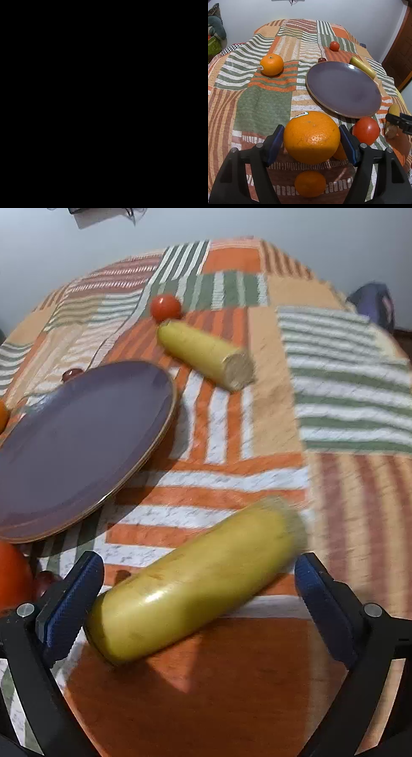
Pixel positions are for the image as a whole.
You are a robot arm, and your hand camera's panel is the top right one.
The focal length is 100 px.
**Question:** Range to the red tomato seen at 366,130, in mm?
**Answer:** 125 millimeters

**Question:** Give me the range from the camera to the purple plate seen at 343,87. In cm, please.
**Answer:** 22.3 centimeters

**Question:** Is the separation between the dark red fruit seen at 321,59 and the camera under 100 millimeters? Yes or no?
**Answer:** No

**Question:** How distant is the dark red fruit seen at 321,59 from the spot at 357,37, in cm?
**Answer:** 154.8 centimeters

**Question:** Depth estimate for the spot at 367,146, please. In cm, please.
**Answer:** 6.8 centimeters

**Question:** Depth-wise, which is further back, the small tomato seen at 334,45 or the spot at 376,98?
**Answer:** The small tomato seen at 334,45

